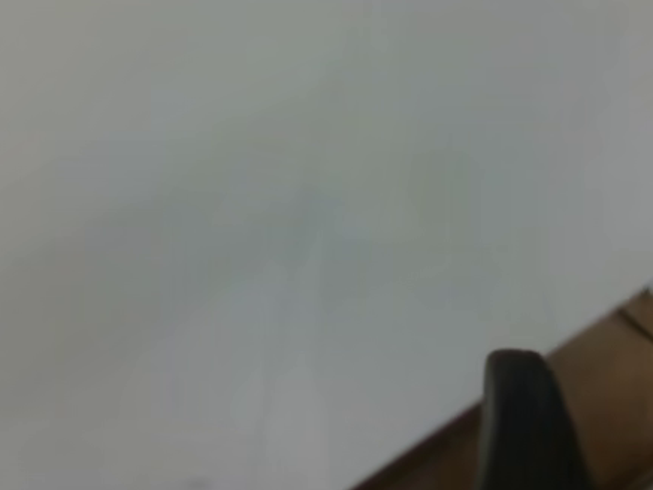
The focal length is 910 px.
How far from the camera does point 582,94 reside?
0.454 metres

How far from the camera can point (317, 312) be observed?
16.26 inches

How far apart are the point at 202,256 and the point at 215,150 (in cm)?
5.2

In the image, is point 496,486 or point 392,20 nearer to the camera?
point 496,486

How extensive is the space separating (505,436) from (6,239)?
349 mm

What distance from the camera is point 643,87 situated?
18.04 inches

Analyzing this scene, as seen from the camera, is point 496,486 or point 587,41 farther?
point 587,41

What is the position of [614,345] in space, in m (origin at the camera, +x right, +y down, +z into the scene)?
(0.133, 0.047, 0.424)

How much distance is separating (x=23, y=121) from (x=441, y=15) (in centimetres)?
20.9

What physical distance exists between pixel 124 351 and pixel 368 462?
0.379 feet

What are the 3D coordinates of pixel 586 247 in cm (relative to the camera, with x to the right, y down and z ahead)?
(12.3, 0.1, 43.2)

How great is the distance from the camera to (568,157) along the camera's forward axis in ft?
1.457

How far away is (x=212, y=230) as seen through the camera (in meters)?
0.420

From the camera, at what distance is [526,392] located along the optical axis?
0.112 m

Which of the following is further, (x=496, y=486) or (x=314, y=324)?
(x=314, y=324)

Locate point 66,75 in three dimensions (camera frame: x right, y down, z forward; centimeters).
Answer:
(-12.2, -8.0, 43.4)

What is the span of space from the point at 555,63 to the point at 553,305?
125 millimetres

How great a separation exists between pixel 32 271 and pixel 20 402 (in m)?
0.057

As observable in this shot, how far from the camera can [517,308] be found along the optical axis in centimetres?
42.1

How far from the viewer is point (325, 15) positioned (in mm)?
453

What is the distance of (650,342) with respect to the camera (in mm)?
426
